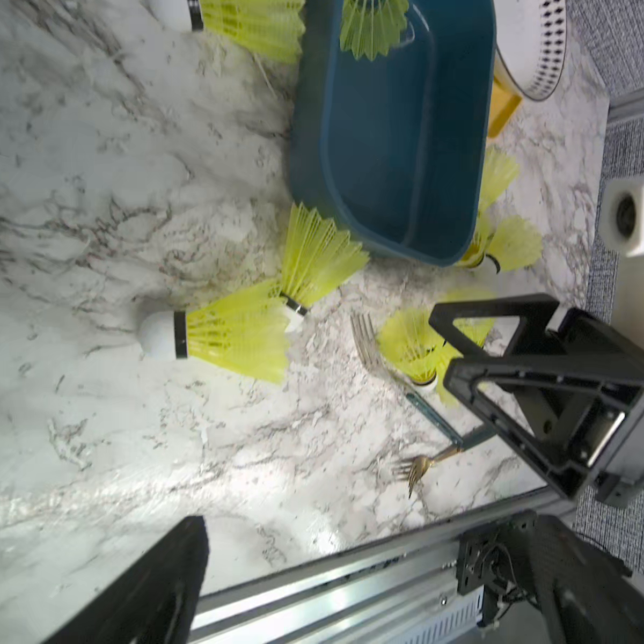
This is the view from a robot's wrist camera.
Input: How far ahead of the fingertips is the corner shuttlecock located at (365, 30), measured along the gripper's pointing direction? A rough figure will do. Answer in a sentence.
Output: Projected onto the approach axis, the distance from the fingertips to the corner shuttlecock located at (365, 30) comes to 29 centimetres.
